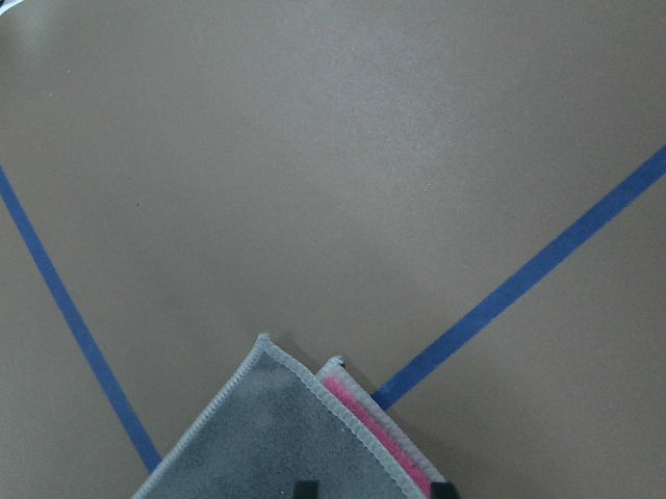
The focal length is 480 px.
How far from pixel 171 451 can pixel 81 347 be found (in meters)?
0.089

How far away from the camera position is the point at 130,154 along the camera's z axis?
32.1 cm

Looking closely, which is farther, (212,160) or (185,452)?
(212,160)

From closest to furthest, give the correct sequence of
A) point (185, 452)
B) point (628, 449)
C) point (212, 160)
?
1. point (628, 449)
2. point (185, 452)
3. point (212, 160)

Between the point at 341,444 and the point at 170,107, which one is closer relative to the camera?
the point at 341,444

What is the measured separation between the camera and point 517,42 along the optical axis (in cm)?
27.1

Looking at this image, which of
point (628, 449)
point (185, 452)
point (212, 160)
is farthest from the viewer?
point (212, 160)

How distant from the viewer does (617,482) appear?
209 millimetres

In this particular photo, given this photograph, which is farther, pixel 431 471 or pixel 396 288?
pixel 396 288

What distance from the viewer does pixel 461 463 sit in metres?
0.226

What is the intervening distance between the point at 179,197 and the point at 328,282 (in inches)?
4.48

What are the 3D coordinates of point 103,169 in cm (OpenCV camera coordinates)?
(-15.5, -5.3, 32.4)

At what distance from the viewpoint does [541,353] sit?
0.229 meters

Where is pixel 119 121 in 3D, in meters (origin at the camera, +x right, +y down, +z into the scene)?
(-0.148, -0.088, 0.331)

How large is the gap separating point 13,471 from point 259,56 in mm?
298

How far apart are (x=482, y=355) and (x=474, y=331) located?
12 mm

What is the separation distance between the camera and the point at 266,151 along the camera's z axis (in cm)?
29.5

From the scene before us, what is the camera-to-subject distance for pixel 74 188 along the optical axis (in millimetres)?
326

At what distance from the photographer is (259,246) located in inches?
11.03

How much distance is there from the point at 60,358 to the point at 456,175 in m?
0.261

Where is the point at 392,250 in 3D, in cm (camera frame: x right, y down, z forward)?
(3.2, 0.1, 26.0)

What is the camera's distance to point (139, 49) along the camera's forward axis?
13.48 inches

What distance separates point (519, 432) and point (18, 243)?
331 millimetres
